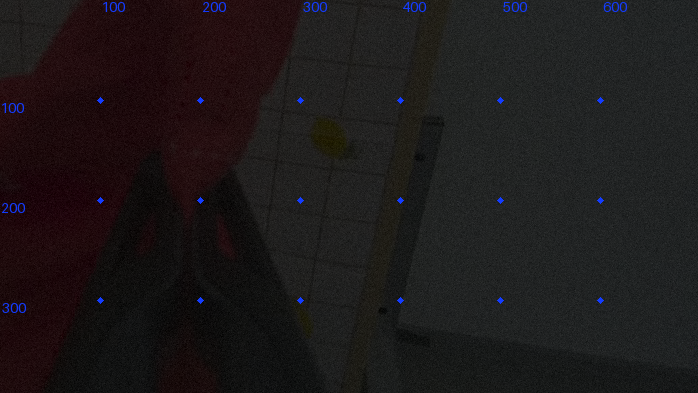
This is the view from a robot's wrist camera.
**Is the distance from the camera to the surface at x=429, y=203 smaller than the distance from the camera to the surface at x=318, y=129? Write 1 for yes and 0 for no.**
0

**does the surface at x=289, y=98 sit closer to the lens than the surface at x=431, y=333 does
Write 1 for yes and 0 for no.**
1

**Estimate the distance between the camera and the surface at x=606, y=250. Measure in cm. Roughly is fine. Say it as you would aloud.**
Seventy-nine centimetres.

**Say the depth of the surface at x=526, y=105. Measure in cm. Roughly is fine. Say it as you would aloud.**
Seventy-one centimetres.

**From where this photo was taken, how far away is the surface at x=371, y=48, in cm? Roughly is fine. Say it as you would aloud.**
Fifty centimetres.

